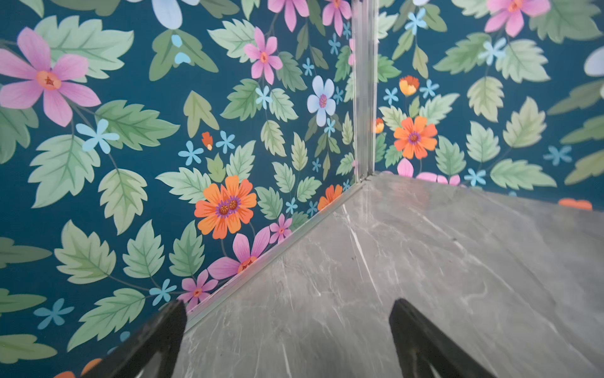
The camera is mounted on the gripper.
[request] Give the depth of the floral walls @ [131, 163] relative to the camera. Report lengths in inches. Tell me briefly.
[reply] Around 9.6 in.
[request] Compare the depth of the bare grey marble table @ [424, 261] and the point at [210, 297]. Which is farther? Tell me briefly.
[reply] My answer is the point at [210, 297].
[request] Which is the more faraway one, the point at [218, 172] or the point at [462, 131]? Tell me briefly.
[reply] The farther one is the point at [462, 131].
